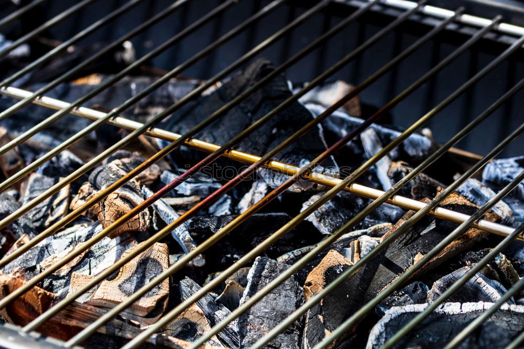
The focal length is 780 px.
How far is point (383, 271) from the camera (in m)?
0.353
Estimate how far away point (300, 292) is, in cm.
35.3
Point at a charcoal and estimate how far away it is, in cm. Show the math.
Pixel: (393, 264)
Endpoints: (305, 340), (476, 206)
Span in pixels = sqrt((476 - 305)**2 + (340 - 206)**2) = 217 px
Physical span ~ 10.0 cm
Distance = focal length * physical span / span in pixels = 780 * 10.0 / 217 = 35.9 cm
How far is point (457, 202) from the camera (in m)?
0.380
